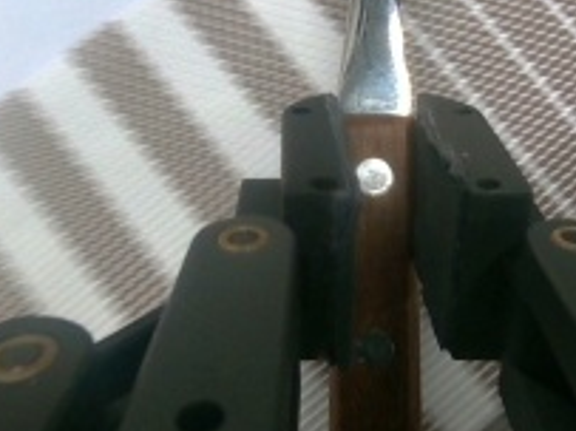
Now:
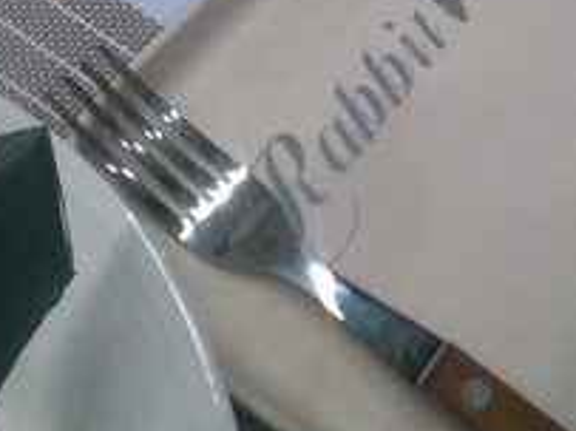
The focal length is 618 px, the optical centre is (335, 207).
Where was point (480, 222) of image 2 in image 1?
out of view
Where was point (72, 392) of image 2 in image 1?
out of view
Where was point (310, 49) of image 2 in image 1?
out of view
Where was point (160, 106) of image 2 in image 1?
out of view
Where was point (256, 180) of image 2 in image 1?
out of view
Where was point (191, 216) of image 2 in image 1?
out of view
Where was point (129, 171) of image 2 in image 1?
out of view
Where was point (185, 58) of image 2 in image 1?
out of view
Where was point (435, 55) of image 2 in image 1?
out of view
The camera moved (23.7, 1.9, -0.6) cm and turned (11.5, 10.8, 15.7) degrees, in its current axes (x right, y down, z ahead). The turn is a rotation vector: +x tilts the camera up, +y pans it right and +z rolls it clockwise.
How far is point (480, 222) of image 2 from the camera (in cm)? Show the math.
Match in image 1: out of view, so can't triangulate
Depth: about 15.9 cm
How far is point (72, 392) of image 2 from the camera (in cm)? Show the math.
Match in image 1: out of view, so can't triangulate
Depth: about 11.0 cm
